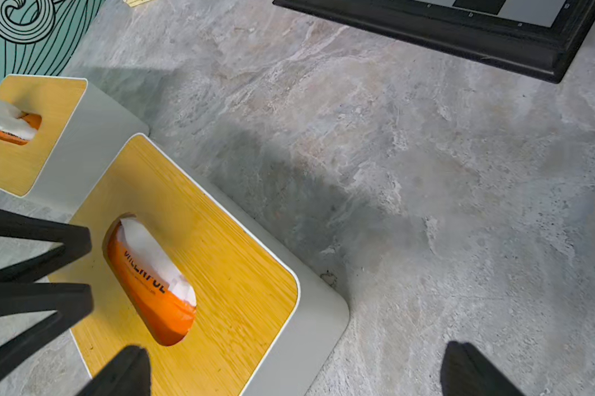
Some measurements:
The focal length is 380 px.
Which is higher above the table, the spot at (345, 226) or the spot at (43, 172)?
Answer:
the spot at (43, 172)
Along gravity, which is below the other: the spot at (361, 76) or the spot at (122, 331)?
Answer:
the spot at (361, 76)
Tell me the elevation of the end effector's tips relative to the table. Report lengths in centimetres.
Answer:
18.6 centimeters
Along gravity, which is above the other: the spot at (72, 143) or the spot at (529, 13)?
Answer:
the spot at (72, 143)
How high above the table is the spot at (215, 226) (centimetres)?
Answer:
8.6 centimeters
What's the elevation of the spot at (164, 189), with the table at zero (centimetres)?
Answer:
8.6 centimeters
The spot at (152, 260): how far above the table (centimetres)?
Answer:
7.9 centimeters
